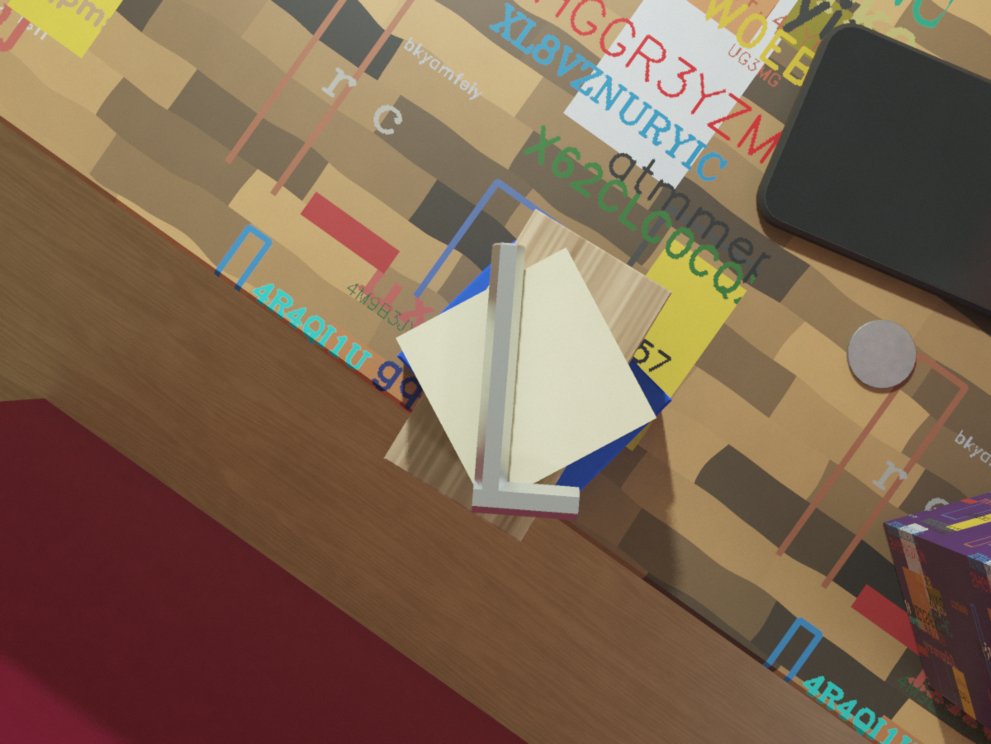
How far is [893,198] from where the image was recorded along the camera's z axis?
428 mm

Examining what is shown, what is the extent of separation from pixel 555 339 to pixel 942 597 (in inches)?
6.89

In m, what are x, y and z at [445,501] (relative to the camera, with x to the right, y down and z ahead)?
(-0.057, 0.148, 1.381)

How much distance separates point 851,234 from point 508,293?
0.180 meters

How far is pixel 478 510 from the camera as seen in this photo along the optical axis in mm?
302

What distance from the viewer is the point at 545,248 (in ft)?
1.169

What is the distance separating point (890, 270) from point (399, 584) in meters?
1.025

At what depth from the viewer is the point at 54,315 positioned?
4.531 ft

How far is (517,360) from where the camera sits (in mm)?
307

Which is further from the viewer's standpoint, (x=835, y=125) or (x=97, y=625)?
(x=97, y=625)

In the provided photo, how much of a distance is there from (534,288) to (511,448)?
41mm

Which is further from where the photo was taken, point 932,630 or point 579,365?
point 932,630

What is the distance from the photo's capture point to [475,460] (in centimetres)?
30.7

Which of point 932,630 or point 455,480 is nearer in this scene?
point 455,480

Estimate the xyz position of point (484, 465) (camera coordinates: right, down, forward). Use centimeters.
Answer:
(-0.3, 2.3, 30.0)

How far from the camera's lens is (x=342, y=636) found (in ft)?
4.219

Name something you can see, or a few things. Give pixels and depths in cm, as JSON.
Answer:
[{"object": "hex key", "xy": [501, 404], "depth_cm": 30.0}, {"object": "cube", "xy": [552, 374], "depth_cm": 30.7}]

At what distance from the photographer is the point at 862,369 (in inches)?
17.09
